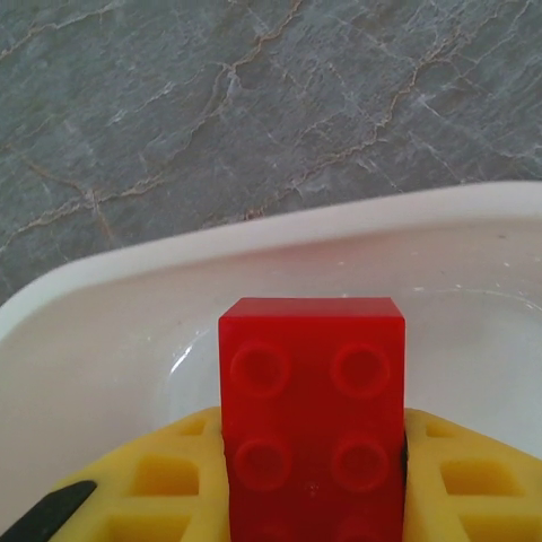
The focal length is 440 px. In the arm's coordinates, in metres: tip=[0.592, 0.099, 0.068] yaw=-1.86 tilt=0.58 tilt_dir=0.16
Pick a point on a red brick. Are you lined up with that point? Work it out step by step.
Red brick: pixel (312, 384)
Going straight down, the gripper lands at: (324, 433)
Error right in the picture ≈ 0.003 m
Error up in the picture ≈ 0.014 m
Picture right, in the arm's axes = (cos(yaw), sin(yaw)) = (cos(-1.86), sin(-1.86)) = (-0.285, -0.958)
Picture up, in the arm's axes = (-sin(yaw), cos(yaw)) = (0.958, -0.285)
Move = error right × picture right + error up × picture up = 0.003 × (-0.285, -0.958) + 0.014 × (0.958, -0.285) = (0.013, -0.007) m
Goal = tip + move = (0.592, 0.099) + (0.013, -0.007) = (0.605, 0.092) m
Distance to move = √(0.013² + (-0.007)²) = 0.015 m
Lined up (within 0.02 m)? 0.015 < 0.02, so yes
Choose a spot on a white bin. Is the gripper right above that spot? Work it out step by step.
White bin: pixel (59, 328)
Going straight down, the gripper lands at: (324, 433)
Error right in the picture ≈ -0.052 m
Error up in the picture ≈ 0.022 m
Picture right, in the arm's axes = (cos(yaw), sin(yaw)) = (cos(-1.86), sin(-1.86)) = (-0.285, -0.958)
Picture up, in the arm's axes = (-sin(yaw), cos(yaw)) = (0.958, -0.285)
Move = error right × picture right + error up × picture up = -0.052 × (-0.285, -0.958) + 0.022 × (0.958, -0.285) = (0.036, 0.044) m
Goal = tip + move = (0.592, 0.099) + (0.036, 0.044) = (0.628, 0.143) m
Distance to move = √(0.036² + 0.044²) = 0.057 m
Lined up (within 0.02 m)? 0.057 ≥ 0.02, so no
